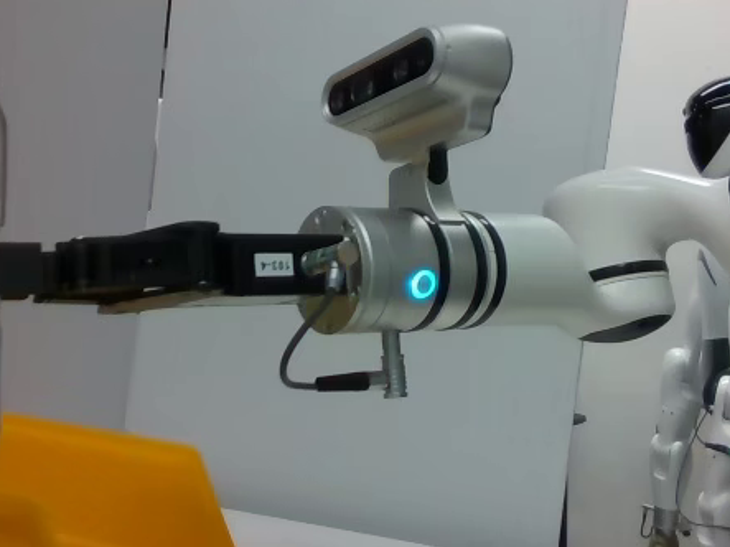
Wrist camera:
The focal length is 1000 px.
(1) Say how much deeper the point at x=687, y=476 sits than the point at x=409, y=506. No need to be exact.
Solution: 1.4 m.
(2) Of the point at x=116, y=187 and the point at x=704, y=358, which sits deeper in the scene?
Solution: The point at x=704, y=358.
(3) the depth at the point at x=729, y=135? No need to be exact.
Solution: 2.0 m.
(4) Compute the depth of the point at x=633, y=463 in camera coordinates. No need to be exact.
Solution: 2.5 m.
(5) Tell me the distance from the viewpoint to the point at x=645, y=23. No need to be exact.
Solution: 2.6 m.
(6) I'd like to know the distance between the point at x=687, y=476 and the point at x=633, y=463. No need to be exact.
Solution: 0.3 m.
